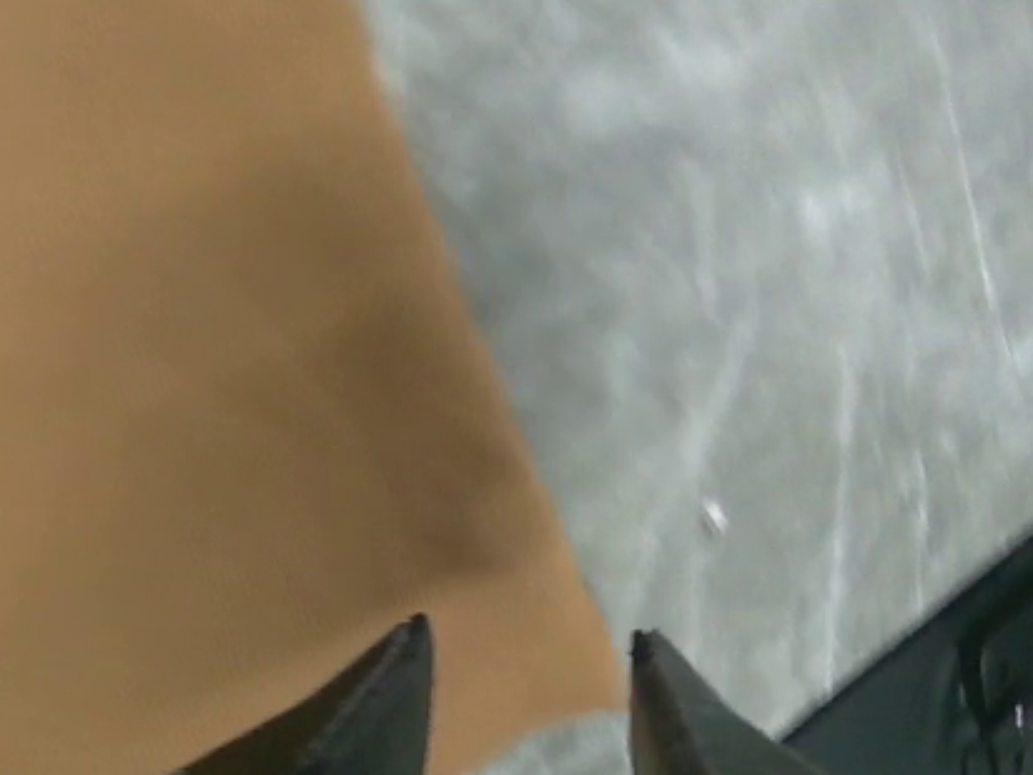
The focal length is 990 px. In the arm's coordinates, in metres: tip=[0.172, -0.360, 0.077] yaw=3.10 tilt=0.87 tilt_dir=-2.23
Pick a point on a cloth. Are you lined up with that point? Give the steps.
Cloth: at (139, 415)
Where the gripper would land, going straight down: (366, 563)
Offset right in the image: about -0.041 m
Offset up in the image: about 0.032 m
Image right, in the arm's axes = (cos(yaw), sin(yaw)) = (cos(3.10), sin(3.10)) = (-0.999, 0.042)
Image up, in the arm's axes = (-sin(yaw), cos(yaw)) = (-0.042, -0.999)
Move = offset right * image right + offset up * image up = -0.041 * (-0.999, 0.042) + 0.032 * (-0.042, -0.999) = (0.040, -0.034) m
Target = tip + move = (0.172, -0.360) + (0.040, -0.034) = (0.212, -0.394) m
Length of the move = sqrt(0.040^2 + (-0.034)^2) = 0.052 m
Lined up (within 0.02 m)? 0.052 >= 0.02, so no
